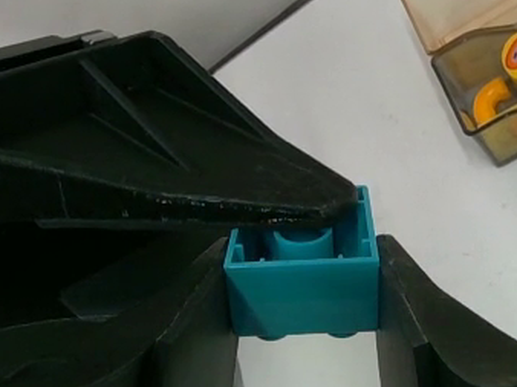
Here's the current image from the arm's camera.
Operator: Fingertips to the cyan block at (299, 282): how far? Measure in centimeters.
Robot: 2.5 cm
